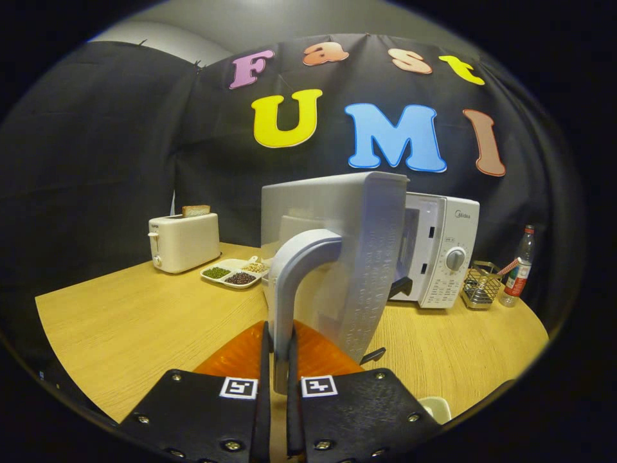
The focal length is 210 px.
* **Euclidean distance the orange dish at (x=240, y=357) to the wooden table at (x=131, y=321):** 343mm.
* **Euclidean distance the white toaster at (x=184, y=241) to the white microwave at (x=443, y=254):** 590mm.
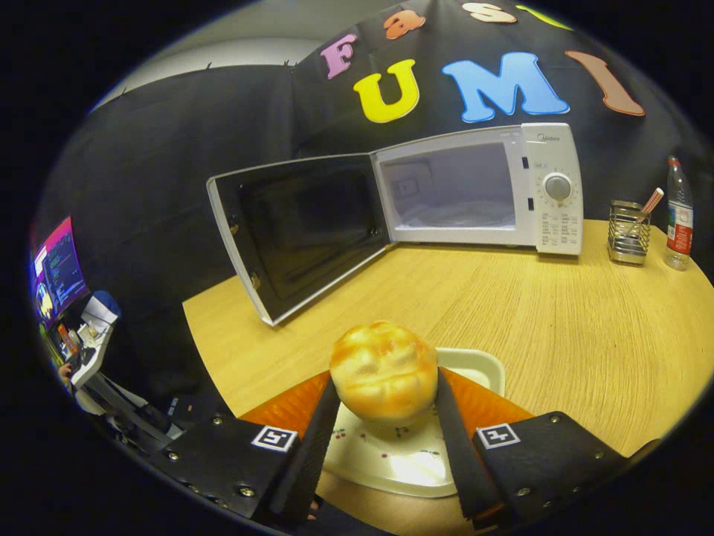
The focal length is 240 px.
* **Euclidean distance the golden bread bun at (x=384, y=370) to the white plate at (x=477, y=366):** 105mm.
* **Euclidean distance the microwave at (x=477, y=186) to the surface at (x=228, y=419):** 504mm.
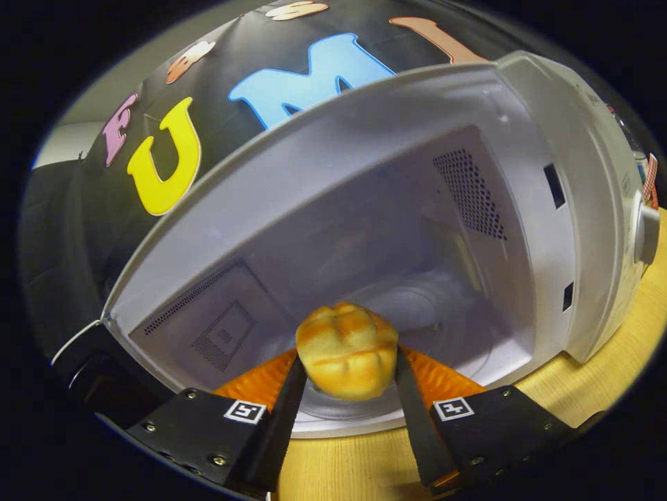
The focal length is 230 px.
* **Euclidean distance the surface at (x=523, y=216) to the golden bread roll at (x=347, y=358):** 119mm.
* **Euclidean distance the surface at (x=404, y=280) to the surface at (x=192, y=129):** 578mm.
